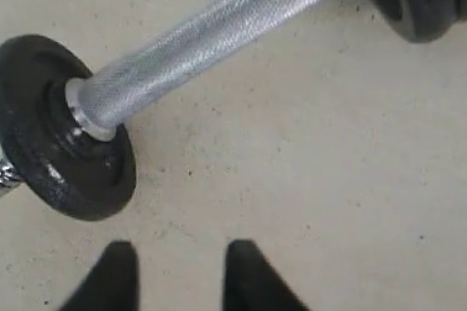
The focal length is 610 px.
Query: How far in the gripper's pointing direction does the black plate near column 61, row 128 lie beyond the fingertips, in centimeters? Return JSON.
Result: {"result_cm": 13.0}
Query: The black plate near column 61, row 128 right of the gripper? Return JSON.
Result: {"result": false}
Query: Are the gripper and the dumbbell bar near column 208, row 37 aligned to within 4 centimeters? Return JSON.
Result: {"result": true}
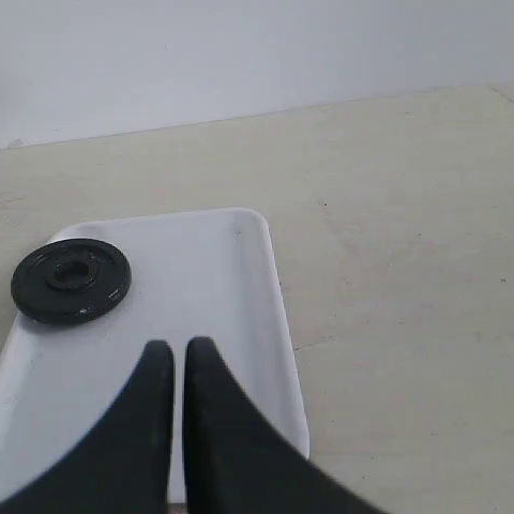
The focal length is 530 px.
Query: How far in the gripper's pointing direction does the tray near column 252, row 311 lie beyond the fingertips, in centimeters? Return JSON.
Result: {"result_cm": 23.5}
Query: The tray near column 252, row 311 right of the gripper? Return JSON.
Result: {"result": true}
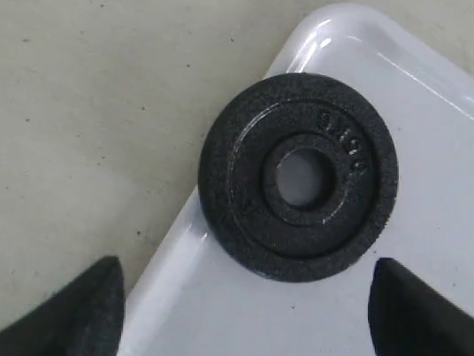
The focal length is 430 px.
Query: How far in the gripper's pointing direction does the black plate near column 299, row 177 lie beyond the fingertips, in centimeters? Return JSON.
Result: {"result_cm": 7.6}
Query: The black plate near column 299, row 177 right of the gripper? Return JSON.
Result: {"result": true}
